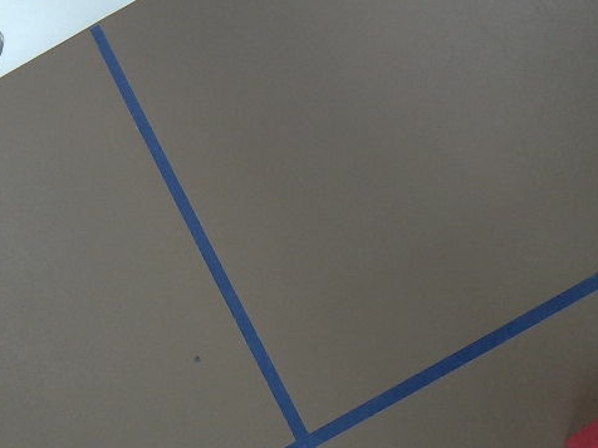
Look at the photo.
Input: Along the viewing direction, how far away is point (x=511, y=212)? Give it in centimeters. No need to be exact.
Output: 43 cm
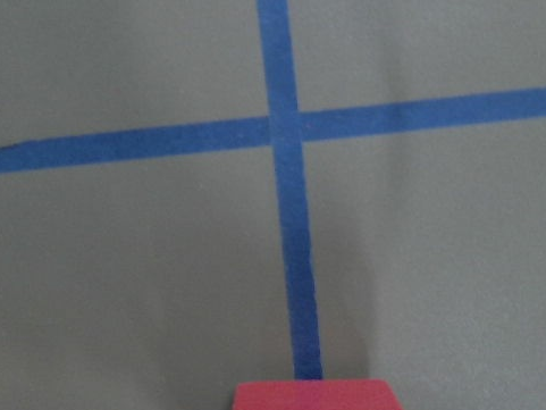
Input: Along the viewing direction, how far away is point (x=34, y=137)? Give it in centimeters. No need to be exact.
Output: 18 cm
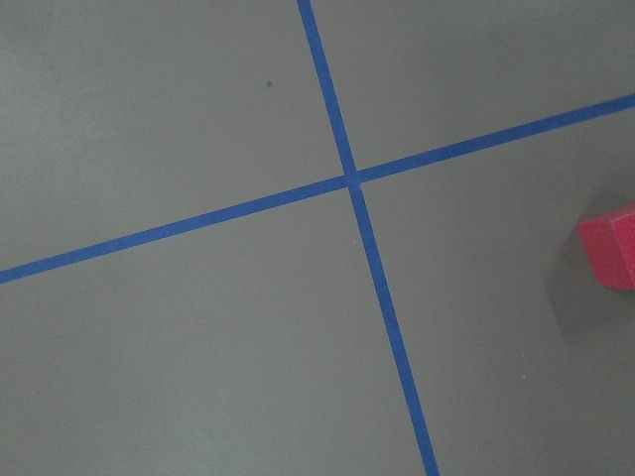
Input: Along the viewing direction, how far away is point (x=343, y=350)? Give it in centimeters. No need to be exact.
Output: 37 cm
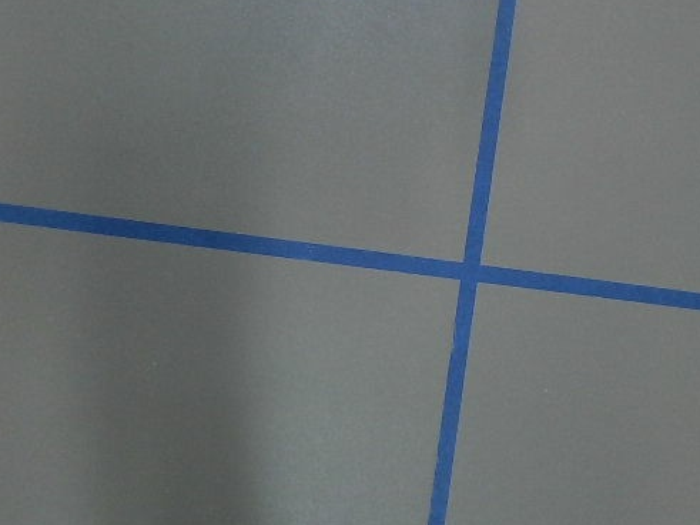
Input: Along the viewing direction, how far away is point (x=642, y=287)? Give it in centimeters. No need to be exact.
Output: 39 cm
